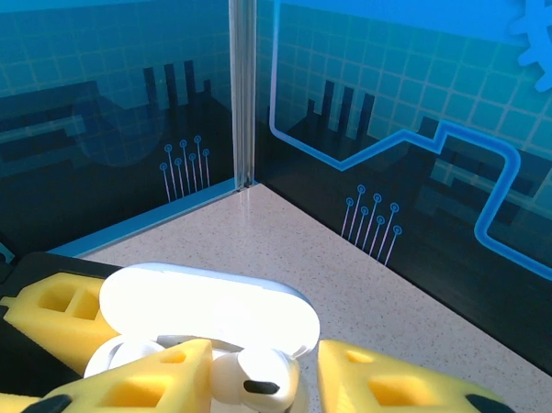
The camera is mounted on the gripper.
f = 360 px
- Compute the x-y correction (tool frame, no approach) needed to point the gripper at the case lid @ (151, 300). [mm] A rough figure will do. Just the number. Use signs: + is left and down.
= [+31, -11]
- how far to the earbud @ (256, 378) from the fingertips
[mm] A rough figure will do. Just the number.
= 7
